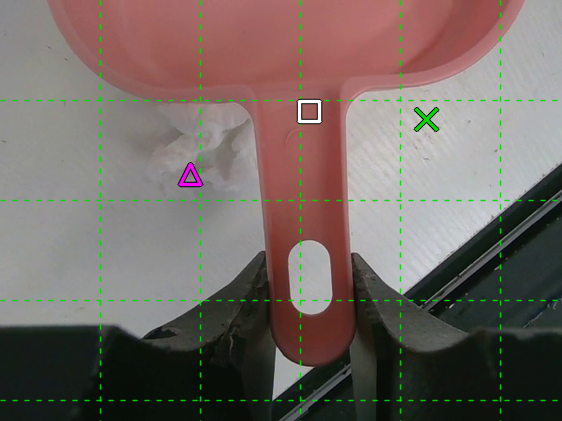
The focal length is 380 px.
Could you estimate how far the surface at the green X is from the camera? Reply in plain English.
The z-distance from the camera to the surface at the green X is 0.23 meters.

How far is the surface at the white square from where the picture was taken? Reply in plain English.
Relative to the camera, the surface at the white square sits at a depth of 0.10 meters.

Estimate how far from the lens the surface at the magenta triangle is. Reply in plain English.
From the viewpoint of this photo, the surface at the magenta triangle is 0.23 meters away.

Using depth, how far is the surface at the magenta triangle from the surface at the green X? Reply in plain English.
The actual distance between the surface at the magenta triangle and the surface at the green X is close to 0.15 meters.

